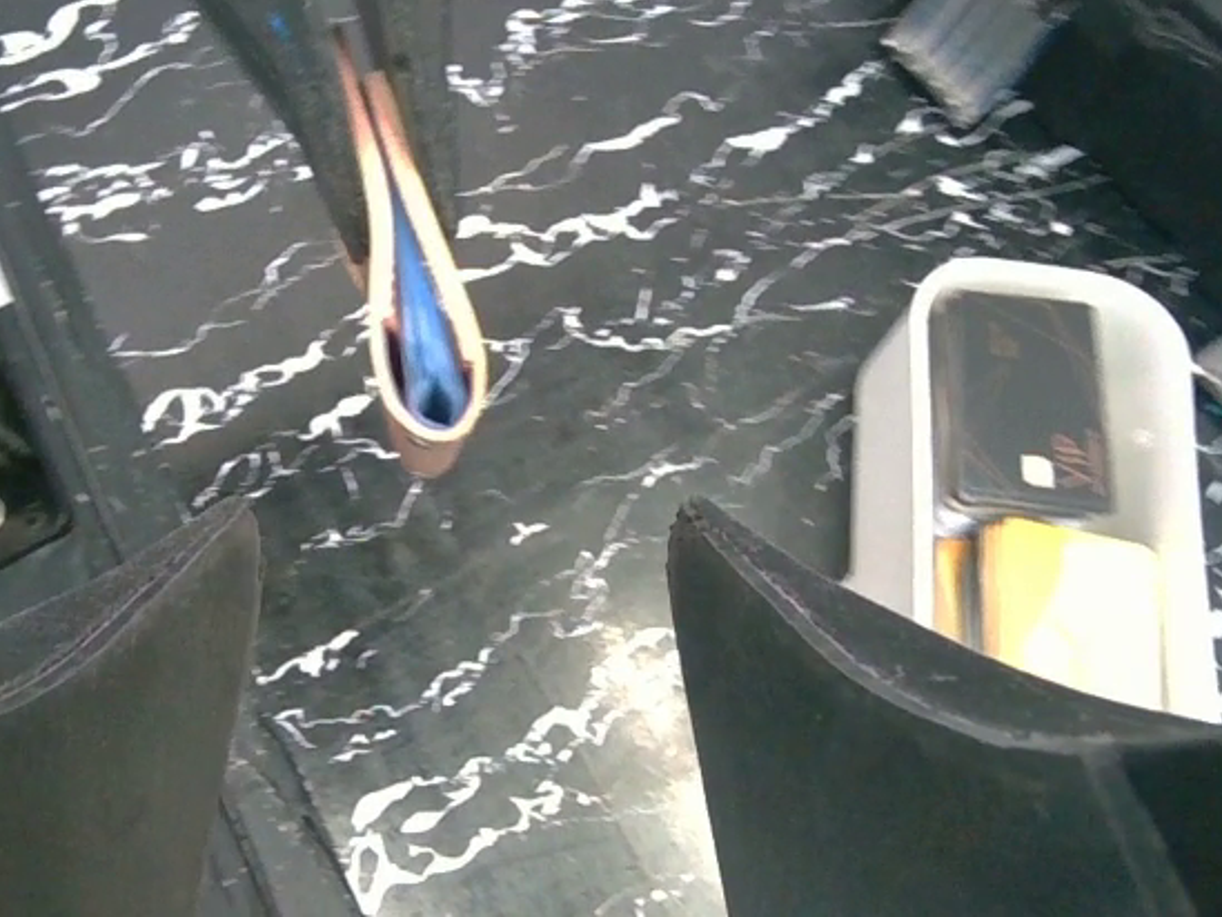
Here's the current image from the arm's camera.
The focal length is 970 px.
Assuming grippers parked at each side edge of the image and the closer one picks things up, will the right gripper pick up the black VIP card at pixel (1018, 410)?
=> yes
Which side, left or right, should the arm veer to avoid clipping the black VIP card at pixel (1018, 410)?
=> left
